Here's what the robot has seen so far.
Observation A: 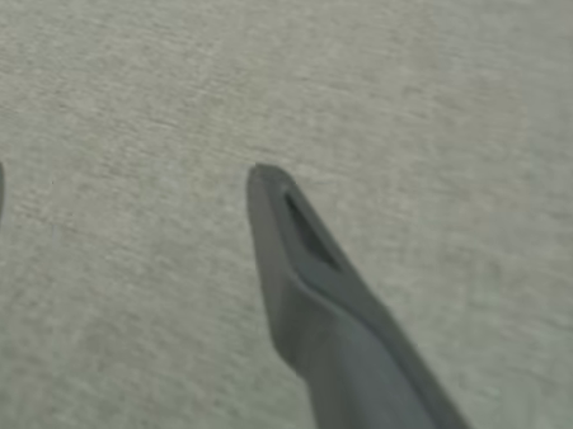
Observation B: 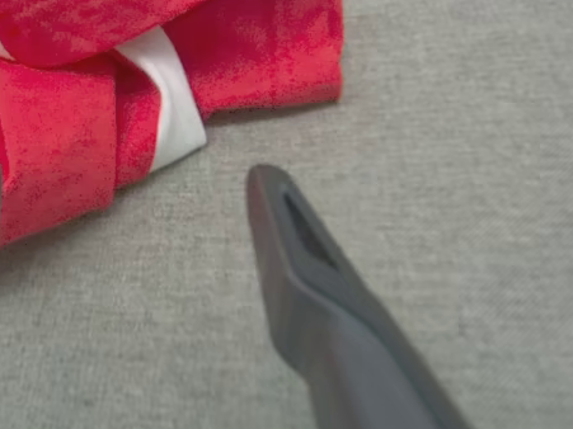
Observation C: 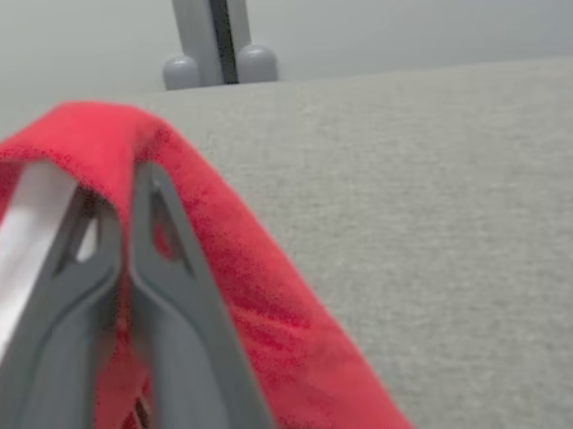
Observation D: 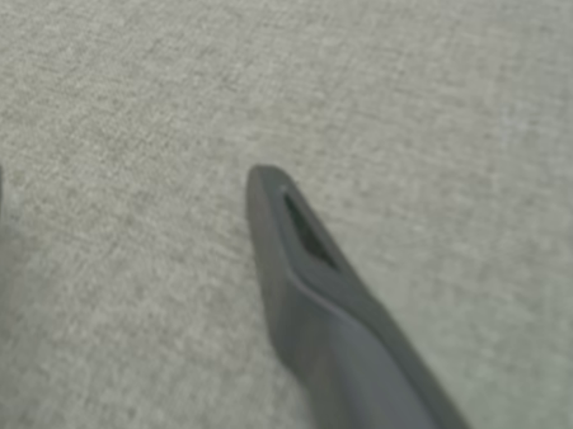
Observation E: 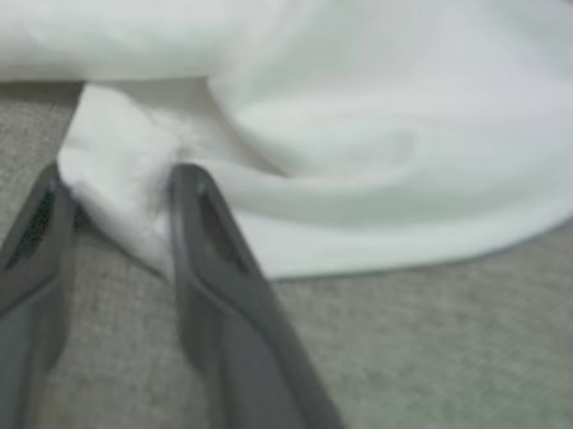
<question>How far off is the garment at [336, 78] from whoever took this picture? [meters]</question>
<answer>0.099</answer>
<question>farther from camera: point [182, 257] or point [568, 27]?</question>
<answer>point [568, 27]</answer>
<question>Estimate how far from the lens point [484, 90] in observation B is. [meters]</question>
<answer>0.174</answer>
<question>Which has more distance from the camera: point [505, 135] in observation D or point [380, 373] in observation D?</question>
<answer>point [505, 135] in observation D</answer>
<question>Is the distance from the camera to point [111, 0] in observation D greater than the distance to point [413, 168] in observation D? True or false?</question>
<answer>True.</answer>
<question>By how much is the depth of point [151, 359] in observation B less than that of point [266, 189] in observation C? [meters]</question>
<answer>0.121</answer>
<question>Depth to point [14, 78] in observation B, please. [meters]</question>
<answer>0.143</answer>
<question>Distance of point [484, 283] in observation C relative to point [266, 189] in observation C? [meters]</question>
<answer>0.086</answer>
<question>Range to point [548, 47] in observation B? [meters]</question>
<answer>0.182</answer>
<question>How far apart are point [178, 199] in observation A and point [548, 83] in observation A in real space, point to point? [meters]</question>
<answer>0.109</answer>
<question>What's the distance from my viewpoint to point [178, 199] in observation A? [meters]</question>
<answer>0.149</answer>
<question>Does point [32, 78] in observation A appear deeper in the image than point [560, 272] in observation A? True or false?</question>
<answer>True.</answer>
